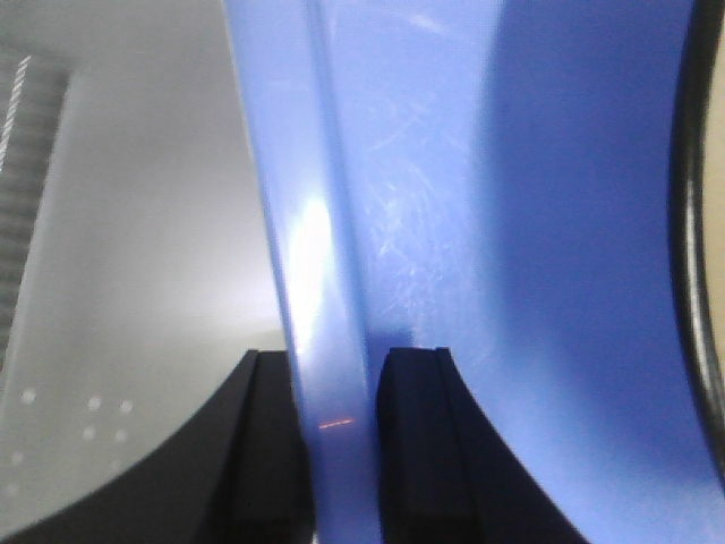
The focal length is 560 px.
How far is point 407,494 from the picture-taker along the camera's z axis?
68mm

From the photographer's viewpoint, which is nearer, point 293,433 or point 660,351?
point 293,433

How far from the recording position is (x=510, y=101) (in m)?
0.147

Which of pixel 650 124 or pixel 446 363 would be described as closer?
pixel 446 363

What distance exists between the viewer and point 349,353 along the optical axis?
9.1 centimetres

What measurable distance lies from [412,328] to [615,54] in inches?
3.51

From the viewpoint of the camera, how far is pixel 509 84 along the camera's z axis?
0.147m

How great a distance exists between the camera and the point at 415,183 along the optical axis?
147 millimetres

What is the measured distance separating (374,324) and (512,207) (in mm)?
48

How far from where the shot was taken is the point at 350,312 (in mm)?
95

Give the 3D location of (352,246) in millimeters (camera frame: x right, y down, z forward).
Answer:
(1, 0, 142)

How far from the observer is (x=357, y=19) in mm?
144

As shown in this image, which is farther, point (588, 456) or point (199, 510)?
point (588, 456)

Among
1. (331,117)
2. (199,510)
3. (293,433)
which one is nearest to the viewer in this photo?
(199,510)

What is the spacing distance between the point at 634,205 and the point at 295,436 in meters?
0.111

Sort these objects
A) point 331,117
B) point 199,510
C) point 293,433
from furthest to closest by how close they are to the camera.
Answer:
1. point 331,117
2. point 293,433
3. point 199,510

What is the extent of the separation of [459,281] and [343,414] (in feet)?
0.222

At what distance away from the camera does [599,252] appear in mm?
148

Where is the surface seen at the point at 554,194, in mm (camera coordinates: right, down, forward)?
(54, -14, 148)

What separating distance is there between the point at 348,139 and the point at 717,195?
0.085 meters

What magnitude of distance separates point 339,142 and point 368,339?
0.052 meters

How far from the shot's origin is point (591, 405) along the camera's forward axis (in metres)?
0.148

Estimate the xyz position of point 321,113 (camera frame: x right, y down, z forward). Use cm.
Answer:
(-0.5, -2.4, 10.0)
